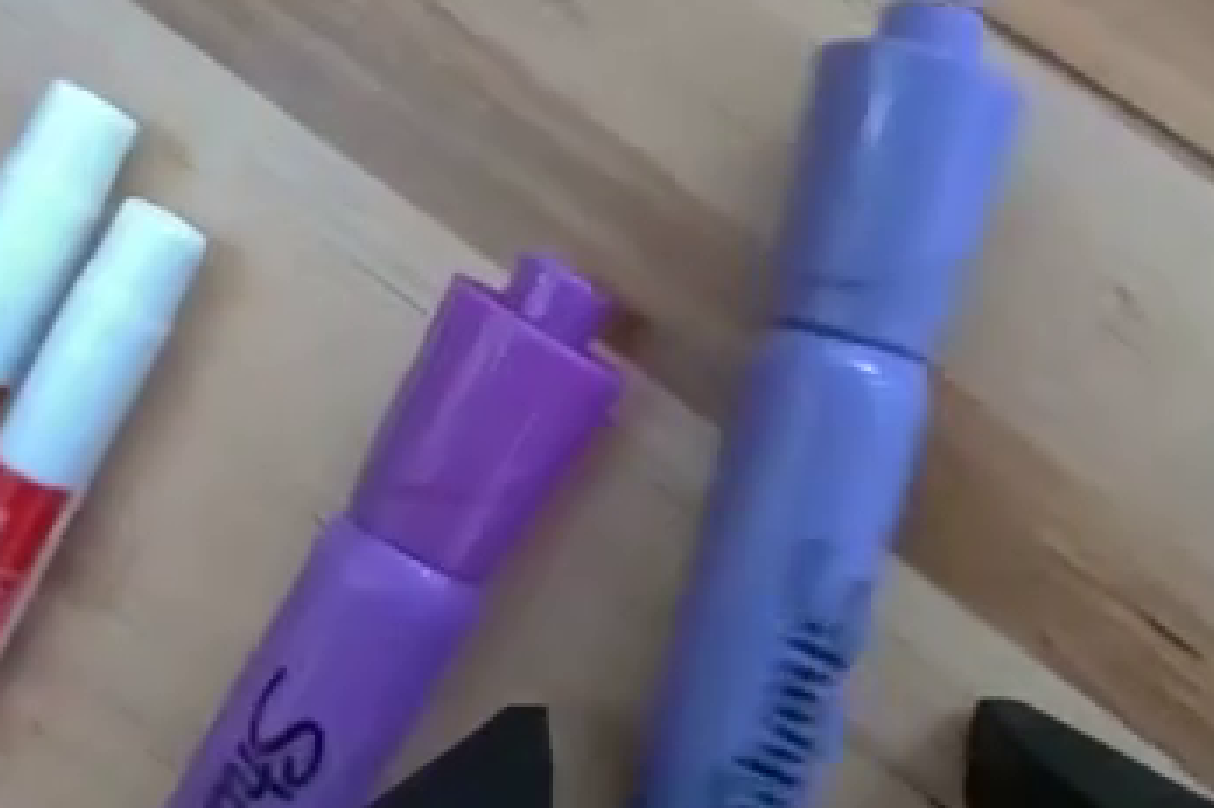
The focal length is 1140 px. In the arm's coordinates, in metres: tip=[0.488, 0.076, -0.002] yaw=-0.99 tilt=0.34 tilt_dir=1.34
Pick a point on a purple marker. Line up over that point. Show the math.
Purple marker: at (757, 711)
Where the gripper would land: (773, 745)
Offset right in the picture: about 0.000 m
Offset up in the picture: about 0.006 m
Picture right, in the arm's axes = (cos(yaw), sin(yaw)) = (cos(-0.99), sin(-0.99)) = (0.549, -0.836)
Picture up, in the arm's axes = (-sin(yaw), cos(yaw)) = (0.836, 0.549)
Move = offset right * picture right + offset up * picture up = 0.000 * (0.549, -0.836) + 0.006 * (0.836, 0.549) = (0.005, 0.003) m
Goal = tip + move = (0.488, 0.076) + (0.005, 0.003) = (0.493, 0.079) m
Distance to move = sqrt(0.005^2 + 0.003^2) = 0.006 m
Lined up before moving (within 0.02 m)? 0.006 < 0.02, so yes
